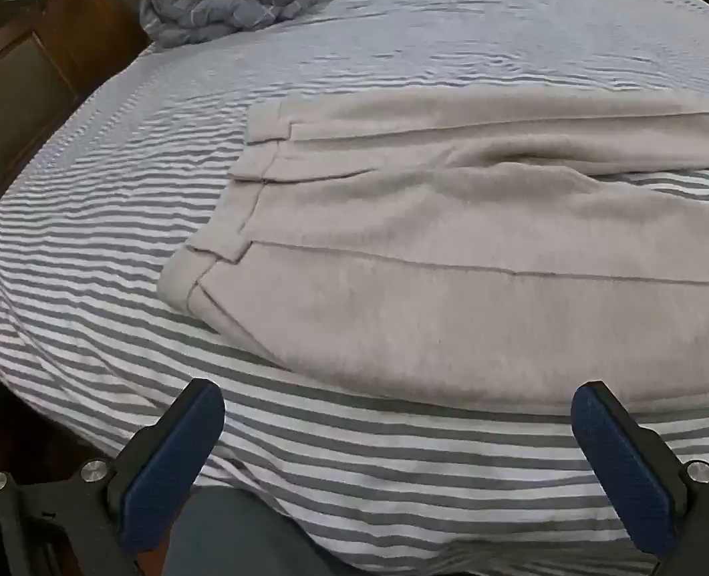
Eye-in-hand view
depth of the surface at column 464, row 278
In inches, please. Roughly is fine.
Looks like 14 inches.

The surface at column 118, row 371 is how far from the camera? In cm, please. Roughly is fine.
That's 40 centimeters.

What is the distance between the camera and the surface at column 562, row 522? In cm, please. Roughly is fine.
22 centimeters.

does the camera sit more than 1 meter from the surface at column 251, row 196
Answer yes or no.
No.

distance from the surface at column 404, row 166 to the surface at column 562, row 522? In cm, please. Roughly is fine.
I get 37 centimeters.

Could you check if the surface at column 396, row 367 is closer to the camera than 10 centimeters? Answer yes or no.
No.

